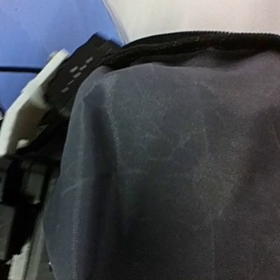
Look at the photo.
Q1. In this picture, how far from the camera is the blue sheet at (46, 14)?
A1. Around 360 millimeters

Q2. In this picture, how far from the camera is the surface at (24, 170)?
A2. Around 134 millimeters

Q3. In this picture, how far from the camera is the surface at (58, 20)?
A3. Around 350 millimeters

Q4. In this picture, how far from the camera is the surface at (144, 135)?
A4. Around 146 millimeters

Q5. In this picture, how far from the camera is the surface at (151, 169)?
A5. Around 145 millimeters

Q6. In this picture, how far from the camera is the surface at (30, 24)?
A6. Around 367 millimeters

